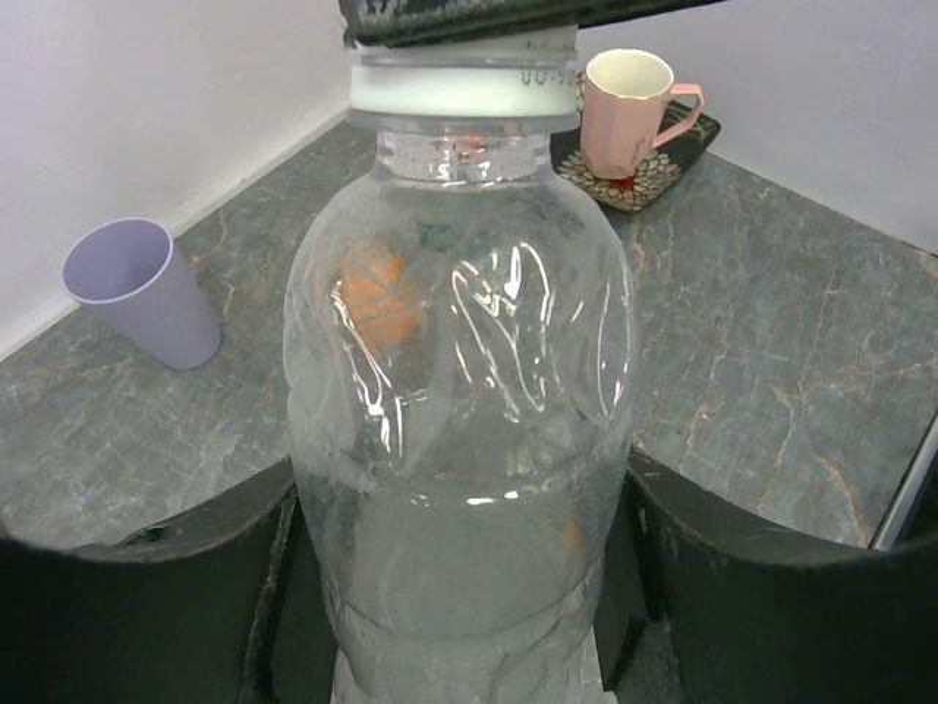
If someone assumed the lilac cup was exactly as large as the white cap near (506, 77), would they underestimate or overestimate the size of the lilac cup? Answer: underestimate
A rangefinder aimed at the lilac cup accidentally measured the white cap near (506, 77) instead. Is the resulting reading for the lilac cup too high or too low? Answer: too low
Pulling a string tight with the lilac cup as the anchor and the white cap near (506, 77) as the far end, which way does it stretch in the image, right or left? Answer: right
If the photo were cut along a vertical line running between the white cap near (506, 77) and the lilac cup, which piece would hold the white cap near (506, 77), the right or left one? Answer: right
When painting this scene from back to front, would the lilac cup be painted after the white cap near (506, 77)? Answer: no
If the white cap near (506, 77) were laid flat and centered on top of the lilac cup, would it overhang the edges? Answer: no
